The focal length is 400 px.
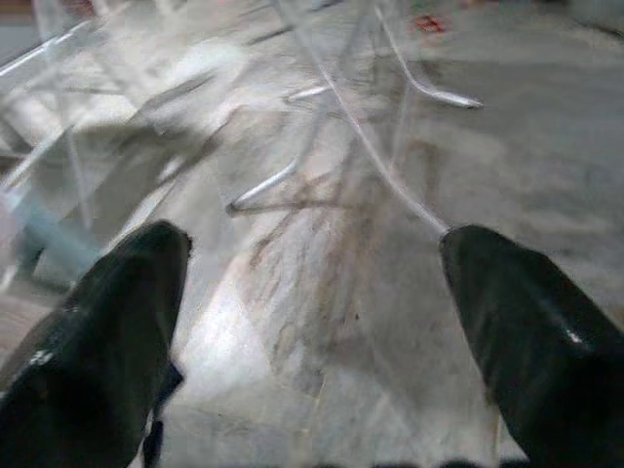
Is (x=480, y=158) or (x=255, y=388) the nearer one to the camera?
(x=255, y=388)

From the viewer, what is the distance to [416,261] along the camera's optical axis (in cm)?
89.0

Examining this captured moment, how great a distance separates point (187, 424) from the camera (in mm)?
755

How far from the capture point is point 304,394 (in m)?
0.757

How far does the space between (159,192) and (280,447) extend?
2.537ft

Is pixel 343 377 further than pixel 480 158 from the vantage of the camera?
No

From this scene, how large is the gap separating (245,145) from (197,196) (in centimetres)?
23.0

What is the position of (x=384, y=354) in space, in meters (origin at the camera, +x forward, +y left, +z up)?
(0.782, -0.143, -0.247)

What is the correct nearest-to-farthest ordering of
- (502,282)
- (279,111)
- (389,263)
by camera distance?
(502,282) → (389,263) → (279,111)

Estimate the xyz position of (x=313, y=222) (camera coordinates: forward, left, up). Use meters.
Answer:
(1.002, -0.003, 0.017)

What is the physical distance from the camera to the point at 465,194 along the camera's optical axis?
3.208ft

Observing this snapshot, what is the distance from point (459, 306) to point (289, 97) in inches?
52.71

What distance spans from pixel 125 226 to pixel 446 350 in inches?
34.39

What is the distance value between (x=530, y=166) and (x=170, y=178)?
39.46 inches

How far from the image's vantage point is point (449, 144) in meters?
1.097

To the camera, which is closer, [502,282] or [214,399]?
[502,282]

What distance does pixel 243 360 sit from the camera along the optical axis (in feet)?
2.678

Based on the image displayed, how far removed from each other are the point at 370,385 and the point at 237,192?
62.6cm

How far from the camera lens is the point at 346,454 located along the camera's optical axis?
0.683 m

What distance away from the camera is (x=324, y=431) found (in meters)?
0.711

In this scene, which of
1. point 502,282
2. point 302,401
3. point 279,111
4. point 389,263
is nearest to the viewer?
point 502,282

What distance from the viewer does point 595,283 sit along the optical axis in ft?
2.658

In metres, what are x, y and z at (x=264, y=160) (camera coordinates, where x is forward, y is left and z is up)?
(1.176, 0.141, 0.205)
